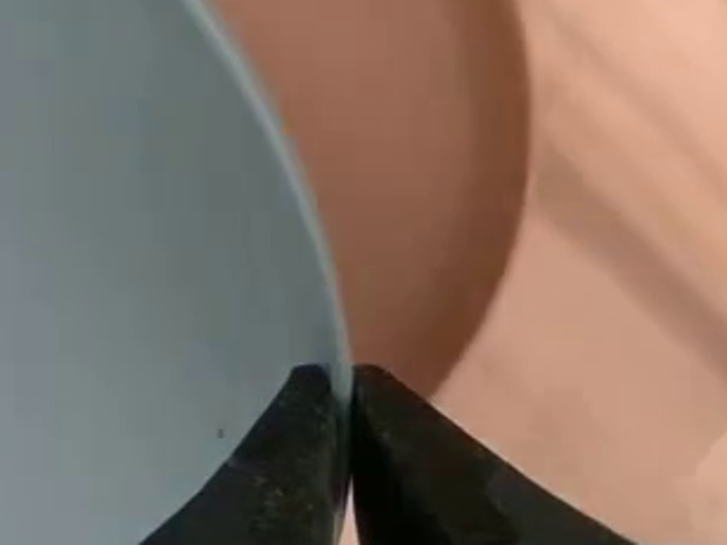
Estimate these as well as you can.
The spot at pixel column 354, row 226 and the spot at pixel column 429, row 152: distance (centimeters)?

3.0 cm.

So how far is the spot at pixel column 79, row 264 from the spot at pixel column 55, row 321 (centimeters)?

1.2 cm.

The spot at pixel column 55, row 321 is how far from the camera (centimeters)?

12.9 cm.

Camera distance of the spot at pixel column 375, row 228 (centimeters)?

22.2 cm.

